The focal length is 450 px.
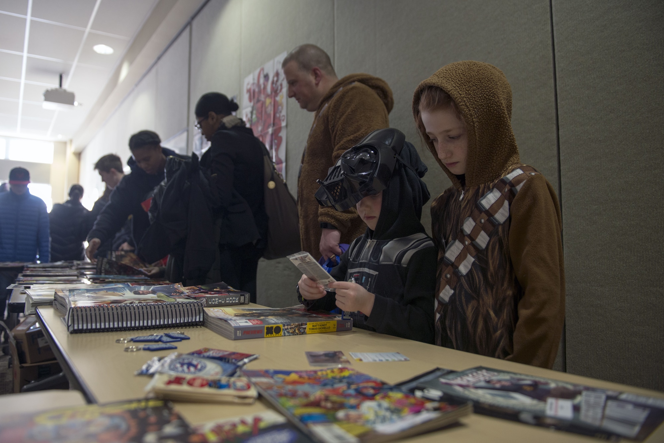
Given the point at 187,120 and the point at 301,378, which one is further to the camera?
the point at 187,120

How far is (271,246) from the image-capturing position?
2.34 metres

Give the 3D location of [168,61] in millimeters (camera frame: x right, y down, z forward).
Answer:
(-2087, -2046, 5758)

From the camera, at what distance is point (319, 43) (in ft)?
9.63

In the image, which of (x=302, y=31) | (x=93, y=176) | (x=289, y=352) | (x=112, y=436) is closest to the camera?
(x=112, y=436)

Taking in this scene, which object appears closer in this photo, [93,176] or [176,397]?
[176,397]

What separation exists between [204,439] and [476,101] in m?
1.01

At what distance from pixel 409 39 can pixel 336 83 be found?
1.57 ft

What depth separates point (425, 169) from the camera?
1.44 m

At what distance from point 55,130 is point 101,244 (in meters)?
9.16

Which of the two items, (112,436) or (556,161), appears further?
(556,161)

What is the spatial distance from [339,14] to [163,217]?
164cm

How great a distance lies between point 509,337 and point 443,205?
44 cm

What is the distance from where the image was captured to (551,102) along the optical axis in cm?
161

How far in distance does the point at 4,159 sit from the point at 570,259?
1314 cm

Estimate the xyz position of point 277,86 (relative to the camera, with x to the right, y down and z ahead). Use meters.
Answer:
(-0.41, -1.01, 3.39)

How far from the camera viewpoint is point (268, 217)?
2.33 m

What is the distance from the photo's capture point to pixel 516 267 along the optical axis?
1037mm

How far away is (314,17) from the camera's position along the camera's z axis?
3.00 metres

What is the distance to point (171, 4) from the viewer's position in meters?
4.84

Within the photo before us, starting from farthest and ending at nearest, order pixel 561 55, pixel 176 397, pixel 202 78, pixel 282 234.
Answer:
pixel 202 78, pixel 282 234, pixel 561 55, pixel 176 397

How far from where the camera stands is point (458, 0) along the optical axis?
1.99 metres

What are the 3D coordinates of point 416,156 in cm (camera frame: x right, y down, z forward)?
(27, -21, 142)
